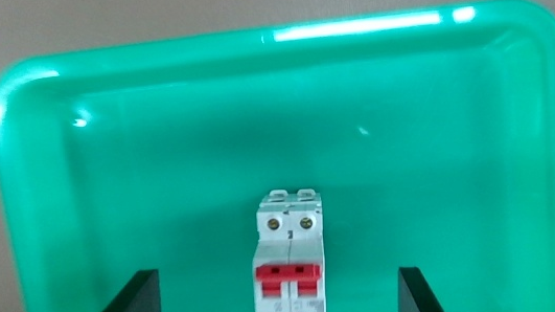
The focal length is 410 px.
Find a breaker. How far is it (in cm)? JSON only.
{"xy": [287, 265], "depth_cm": 19.8}
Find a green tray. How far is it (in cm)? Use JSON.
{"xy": [426, 118], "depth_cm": 25.2}
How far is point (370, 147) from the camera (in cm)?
25.4
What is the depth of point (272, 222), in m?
0.221
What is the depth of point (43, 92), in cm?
23.5
